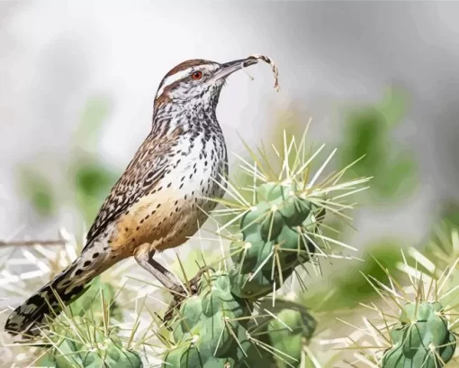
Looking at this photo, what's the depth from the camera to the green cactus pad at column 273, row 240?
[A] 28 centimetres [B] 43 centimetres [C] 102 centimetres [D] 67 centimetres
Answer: [B]
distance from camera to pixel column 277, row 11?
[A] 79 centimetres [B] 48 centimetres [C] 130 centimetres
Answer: [A]
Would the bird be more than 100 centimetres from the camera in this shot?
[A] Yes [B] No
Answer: [B]
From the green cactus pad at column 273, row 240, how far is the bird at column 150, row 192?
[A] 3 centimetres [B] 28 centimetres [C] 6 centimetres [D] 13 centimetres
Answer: [D]
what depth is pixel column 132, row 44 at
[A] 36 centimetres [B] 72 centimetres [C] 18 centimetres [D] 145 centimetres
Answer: [B]
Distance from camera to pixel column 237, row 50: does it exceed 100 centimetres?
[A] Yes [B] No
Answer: [B]
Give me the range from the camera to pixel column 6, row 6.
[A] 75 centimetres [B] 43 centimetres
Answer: [A]
